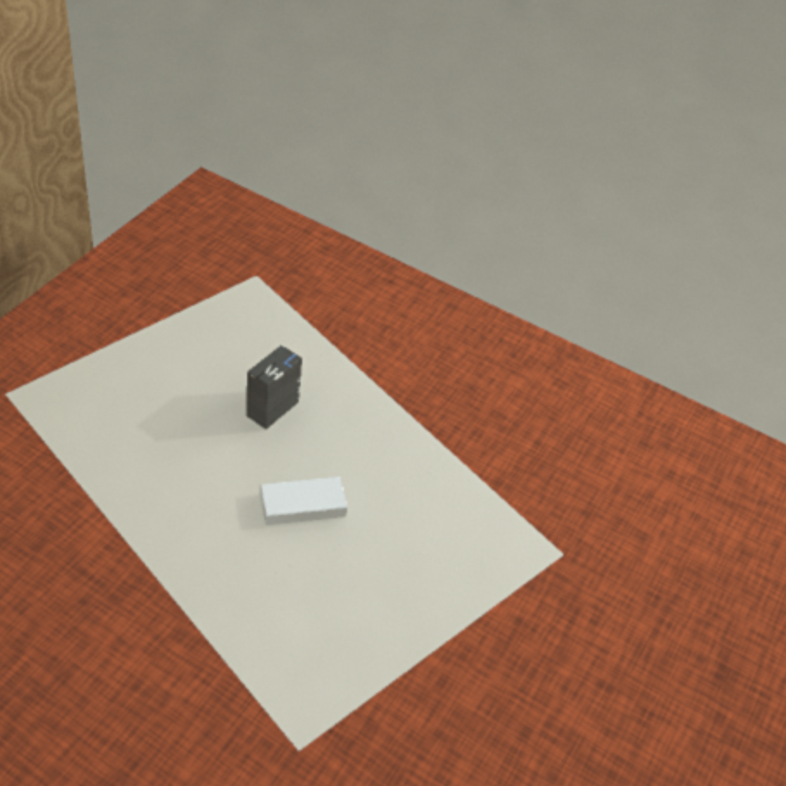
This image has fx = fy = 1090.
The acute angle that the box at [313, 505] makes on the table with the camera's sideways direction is 13 degrees.
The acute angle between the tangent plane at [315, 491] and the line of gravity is 90 degrees.
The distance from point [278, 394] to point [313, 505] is 4.0 inches.
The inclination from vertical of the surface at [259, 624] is 90 degrees.
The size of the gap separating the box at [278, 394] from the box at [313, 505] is 2.5 inches.
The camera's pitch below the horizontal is 47 degrees.
